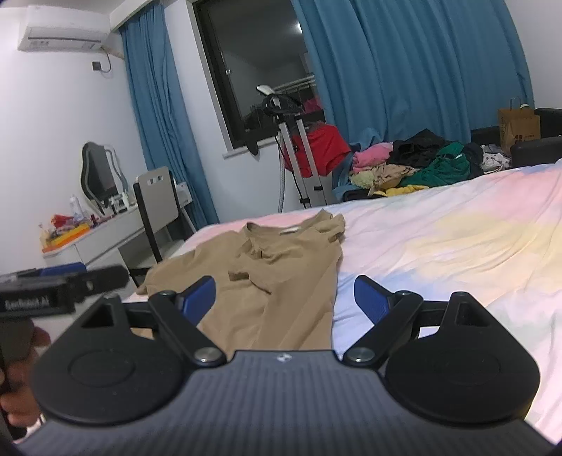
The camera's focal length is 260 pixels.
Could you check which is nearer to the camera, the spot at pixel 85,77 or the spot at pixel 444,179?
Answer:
The spot at pixel 444,179.
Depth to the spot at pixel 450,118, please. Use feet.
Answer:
4.3 ft.
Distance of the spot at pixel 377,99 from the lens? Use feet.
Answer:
4.6 ft.
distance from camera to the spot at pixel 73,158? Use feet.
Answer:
4.1 ft.
